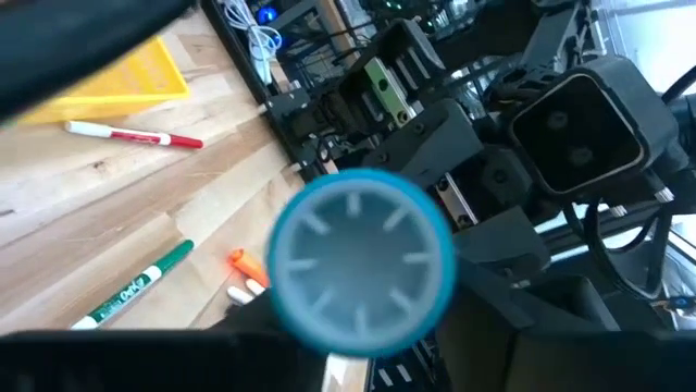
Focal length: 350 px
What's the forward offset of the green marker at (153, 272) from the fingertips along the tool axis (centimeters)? 13.8
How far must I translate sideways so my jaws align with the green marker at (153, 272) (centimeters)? left 16.3
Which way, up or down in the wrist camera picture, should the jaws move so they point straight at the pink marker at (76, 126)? up
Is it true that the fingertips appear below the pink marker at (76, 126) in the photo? yes
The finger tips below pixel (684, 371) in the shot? no
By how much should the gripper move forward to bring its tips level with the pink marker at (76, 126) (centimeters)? 17.1
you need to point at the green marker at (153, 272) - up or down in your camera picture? down
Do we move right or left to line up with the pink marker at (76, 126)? left
